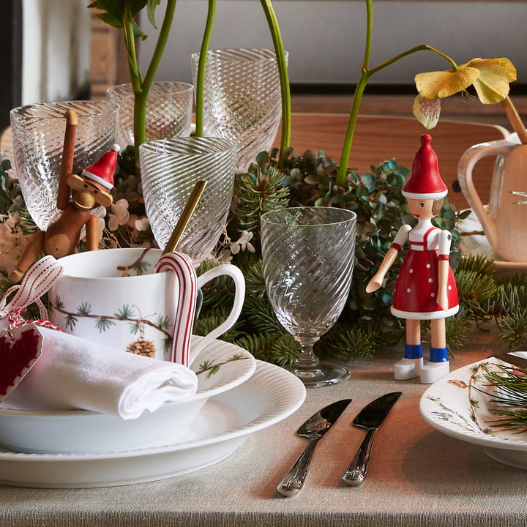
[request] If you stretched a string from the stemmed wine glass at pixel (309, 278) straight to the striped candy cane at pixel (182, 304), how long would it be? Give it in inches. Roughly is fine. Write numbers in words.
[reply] Six inches.
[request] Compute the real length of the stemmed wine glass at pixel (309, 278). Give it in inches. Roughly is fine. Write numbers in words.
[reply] Six inches.
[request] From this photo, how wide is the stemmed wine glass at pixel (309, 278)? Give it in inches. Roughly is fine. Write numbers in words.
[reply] Three inches.
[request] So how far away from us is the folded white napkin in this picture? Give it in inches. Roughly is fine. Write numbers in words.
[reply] Thirty-three inches.
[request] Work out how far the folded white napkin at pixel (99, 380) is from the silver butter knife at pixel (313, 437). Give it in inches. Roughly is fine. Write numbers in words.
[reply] Seven inches.
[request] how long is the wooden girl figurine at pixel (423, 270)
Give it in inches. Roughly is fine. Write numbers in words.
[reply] Eight inches.
